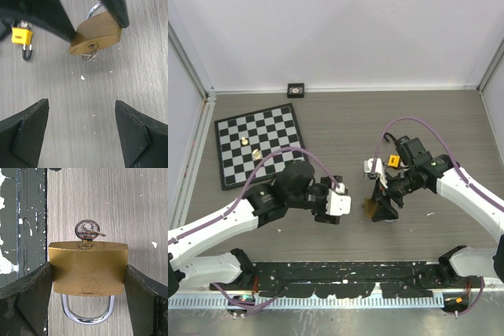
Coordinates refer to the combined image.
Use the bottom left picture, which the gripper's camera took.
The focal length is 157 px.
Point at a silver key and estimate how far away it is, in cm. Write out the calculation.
Location: (86, 231)
Edge pixels: (76, 234), (98, 226)
Size in the image = sqrt((98 - 76)**2 + (234 - 226)**2) = 23 px
Real size ~ 1.9 cm
Distance = focal length * real size / size in the image = 157 * 1.9 / 23 = 13.0 cm
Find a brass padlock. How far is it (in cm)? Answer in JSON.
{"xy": [88, 267], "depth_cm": 13.2}
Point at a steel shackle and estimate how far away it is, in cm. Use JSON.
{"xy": [88, 321], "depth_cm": 17.2}
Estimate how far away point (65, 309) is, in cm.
16.5
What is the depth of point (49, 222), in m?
0.30
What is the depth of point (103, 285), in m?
0.14
